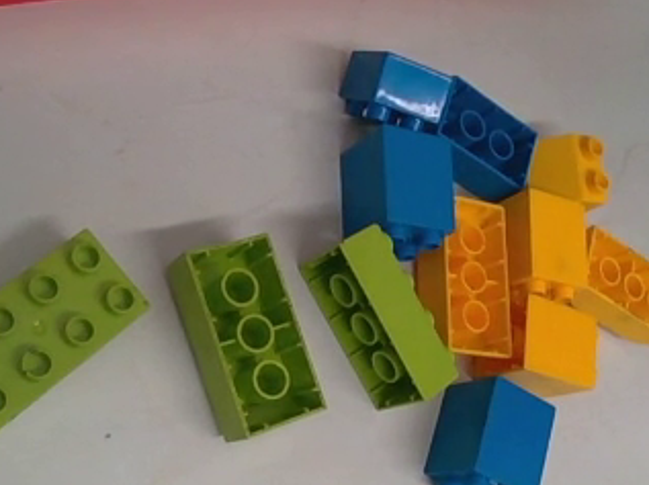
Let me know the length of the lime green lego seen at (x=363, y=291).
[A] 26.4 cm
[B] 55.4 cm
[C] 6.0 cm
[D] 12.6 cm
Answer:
C
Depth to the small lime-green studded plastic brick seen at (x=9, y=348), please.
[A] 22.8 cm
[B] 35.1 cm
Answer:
A
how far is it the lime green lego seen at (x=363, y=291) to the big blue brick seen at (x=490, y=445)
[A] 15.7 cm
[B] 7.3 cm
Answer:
B
